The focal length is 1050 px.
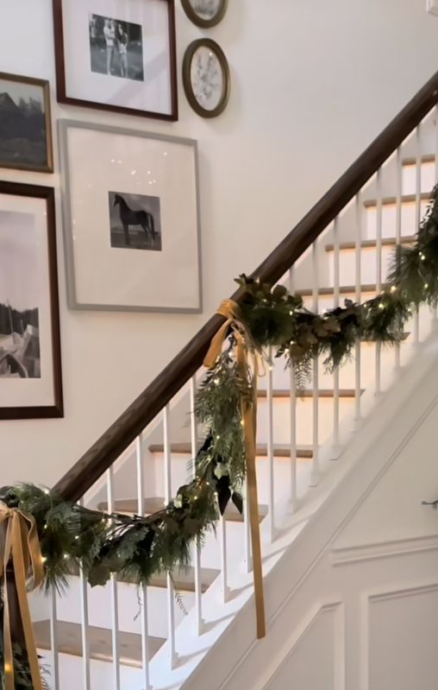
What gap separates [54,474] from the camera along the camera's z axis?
3910 mm

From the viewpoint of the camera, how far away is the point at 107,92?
4.09 meters

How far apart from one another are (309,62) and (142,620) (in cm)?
295

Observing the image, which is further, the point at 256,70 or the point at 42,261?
the point at 256,70

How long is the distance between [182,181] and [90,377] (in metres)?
0.91

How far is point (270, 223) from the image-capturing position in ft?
15.4

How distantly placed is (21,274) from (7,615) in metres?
1.66

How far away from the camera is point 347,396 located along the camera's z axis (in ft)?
11.7

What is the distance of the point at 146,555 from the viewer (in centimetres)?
265

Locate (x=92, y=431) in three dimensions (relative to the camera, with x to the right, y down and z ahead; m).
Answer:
(-0.48, 0.33, 4.02)

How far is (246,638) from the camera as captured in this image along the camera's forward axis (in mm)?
2982

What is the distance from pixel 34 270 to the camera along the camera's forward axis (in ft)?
12.7

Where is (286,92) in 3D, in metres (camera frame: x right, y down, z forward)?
(0.30, -1.13, 4.76)

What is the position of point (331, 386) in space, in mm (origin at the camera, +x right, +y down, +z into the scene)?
(421, 155, 3899)

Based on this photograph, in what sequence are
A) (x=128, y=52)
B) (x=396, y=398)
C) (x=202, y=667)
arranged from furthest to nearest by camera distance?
1. (x=128, y=52)
2. (x=396, y=398)
3. (x=202, y=667)

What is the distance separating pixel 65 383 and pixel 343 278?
1265 mm

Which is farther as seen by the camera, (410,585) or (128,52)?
(128,52)

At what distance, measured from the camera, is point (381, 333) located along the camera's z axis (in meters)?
3.32

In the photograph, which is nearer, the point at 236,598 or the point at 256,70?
the point at 236,598

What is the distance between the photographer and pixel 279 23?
4.74 m

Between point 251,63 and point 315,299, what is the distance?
5.75 ft

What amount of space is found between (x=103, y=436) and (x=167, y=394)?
0.70ft

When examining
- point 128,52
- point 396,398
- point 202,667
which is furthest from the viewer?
point 128,52
